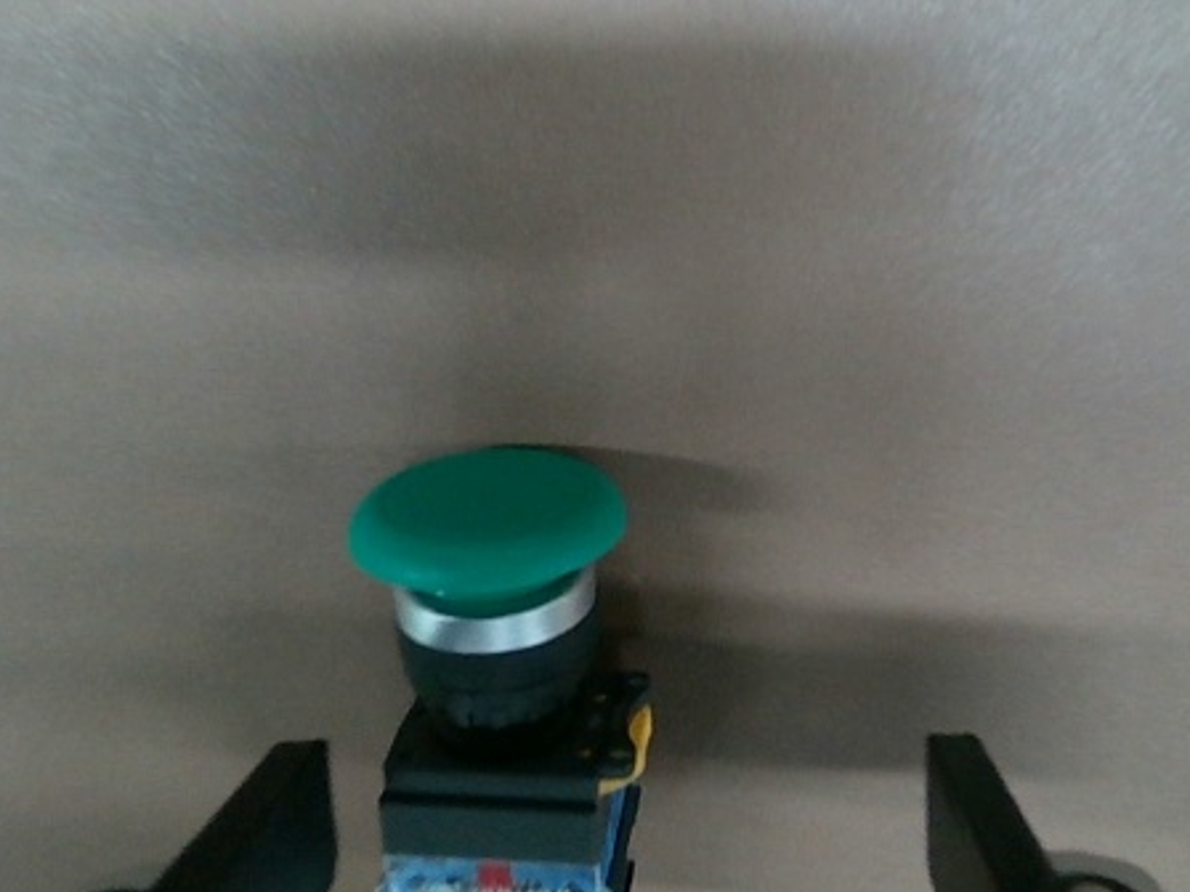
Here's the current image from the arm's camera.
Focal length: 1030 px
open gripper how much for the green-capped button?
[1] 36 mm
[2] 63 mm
[1]
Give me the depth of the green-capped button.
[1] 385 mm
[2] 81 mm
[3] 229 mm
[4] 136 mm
[4]
